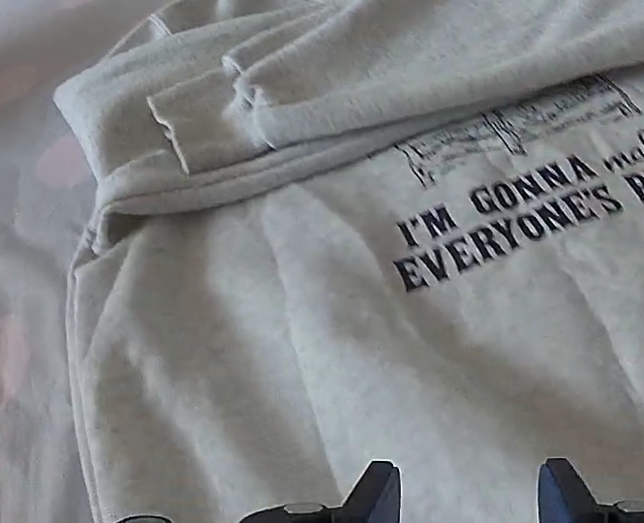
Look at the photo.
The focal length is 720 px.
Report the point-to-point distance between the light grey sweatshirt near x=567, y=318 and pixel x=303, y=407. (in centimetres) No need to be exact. The distance is about 12 centimetres.
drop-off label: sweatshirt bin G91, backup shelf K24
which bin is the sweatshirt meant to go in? The sweatshirt goes in bin G91.
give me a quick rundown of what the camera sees A light grey garment with dark printed lettering is lying on a pale fabric surface with faint pink spots. Part of the garment is folded over near the top. Two dark gripper tips show at the bottom edge.
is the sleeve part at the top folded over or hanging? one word Folded
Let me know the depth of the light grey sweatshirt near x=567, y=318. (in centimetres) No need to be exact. Depth: 29 centimetres.
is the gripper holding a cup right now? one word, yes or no No
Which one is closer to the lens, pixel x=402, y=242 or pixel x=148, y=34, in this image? It looks like pixel x=402, y=242 is nearer.
